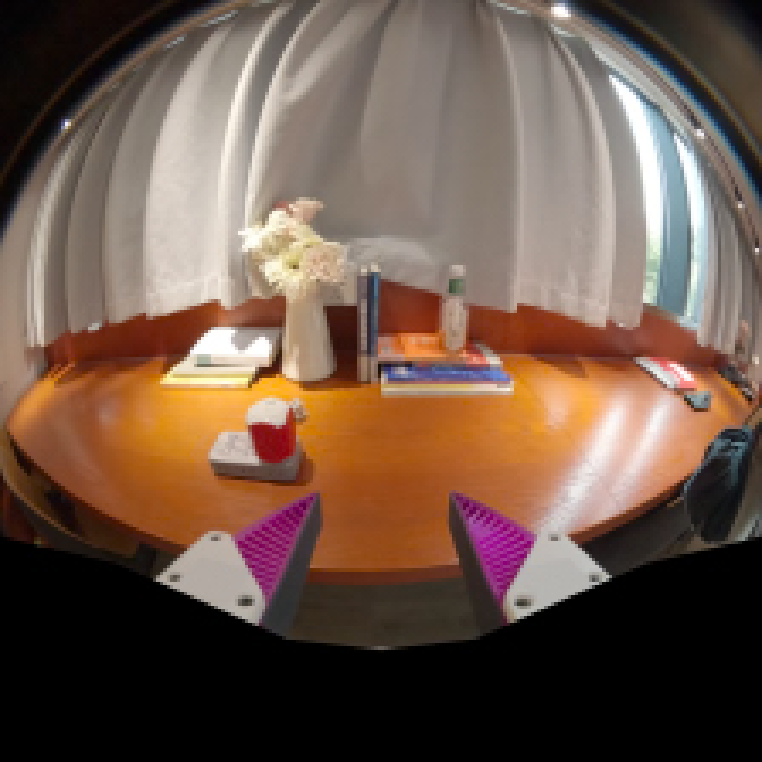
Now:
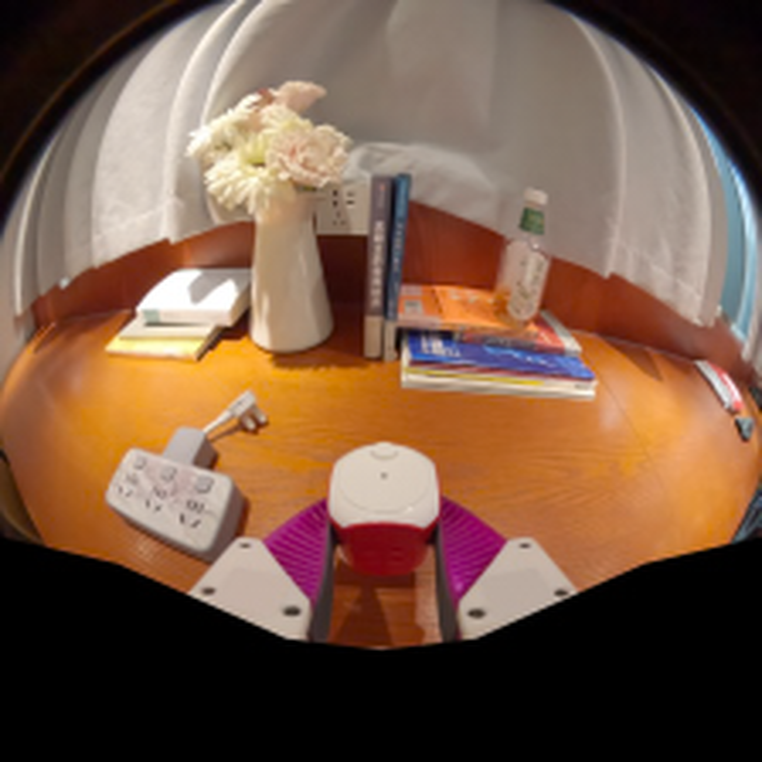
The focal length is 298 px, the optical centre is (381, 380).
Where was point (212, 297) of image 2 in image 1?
[253, 347]
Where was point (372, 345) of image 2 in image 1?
[363, 374]
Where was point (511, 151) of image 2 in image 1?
[446, 234]
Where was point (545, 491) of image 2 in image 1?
[471, 439]
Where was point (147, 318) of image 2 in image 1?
[199, 360]
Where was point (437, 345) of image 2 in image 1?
[402, 371]
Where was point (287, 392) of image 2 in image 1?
[315, 403]
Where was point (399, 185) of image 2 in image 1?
[374, 278]
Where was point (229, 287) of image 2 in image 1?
[263, 340]
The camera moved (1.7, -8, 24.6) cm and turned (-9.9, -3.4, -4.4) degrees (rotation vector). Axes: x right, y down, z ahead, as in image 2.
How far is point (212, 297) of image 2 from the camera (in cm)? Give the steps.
Same point in image 1: (253, 347)
Lens distortion: too large to triangulate
Estimated depth ≈ 41.5 cm
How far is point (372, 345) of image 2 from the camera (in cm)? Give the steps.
Same point in image 1: (363, 374)
Lens distortion: small
Without the rotation = (363, 374) rotated by (9.9, 3.4, 4.4) degrees = (383, 321)
Shift in y = 321 - 345 = -24 px
Pixels from centre = 321 - 380 = -59 px
Depth = (focal length · move down - pixels from centre · move ahead) / shift = (298 · (-8) - (-59) · 24.6) / (-24) = (-2384 - (-1451.4)) / (-24) = -932.6 / (-24) = 38.9 cm
